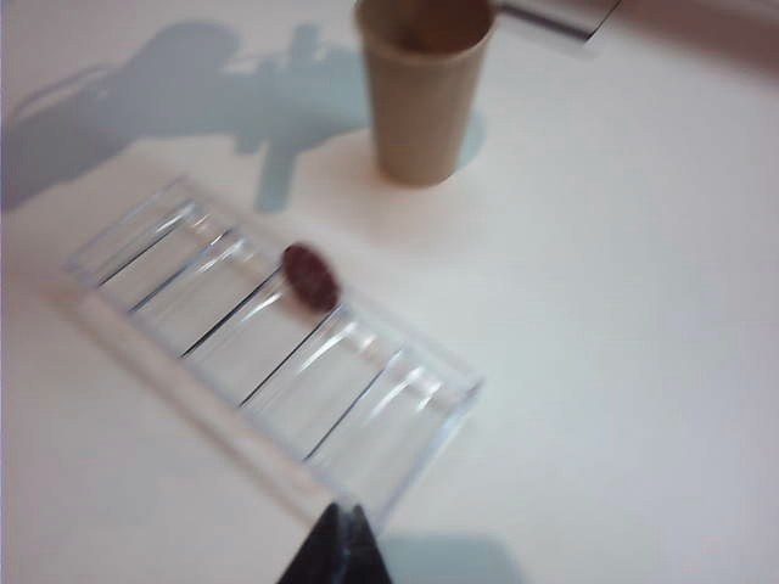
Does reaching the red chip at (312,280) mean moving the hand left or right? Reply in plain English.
Left!
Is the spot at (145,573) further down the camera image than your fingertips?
Yes.
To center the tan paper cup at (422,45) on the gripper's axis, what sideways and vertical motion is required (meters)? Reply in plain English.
Shift 0.018 m to the right and 0.034 m up.
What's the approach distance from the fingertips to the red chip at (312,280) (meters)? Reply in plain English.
Around 0.165 m to go.
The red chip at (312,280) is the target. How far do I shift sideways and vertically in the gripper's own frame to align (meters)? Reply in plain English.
In gripper coordinates, pointing the fingers straight at the red chip at (312,280) calls for a shift of 0.035 m to the left and 0.052 m down.
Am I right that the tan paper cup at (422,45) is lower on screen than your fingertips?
No.
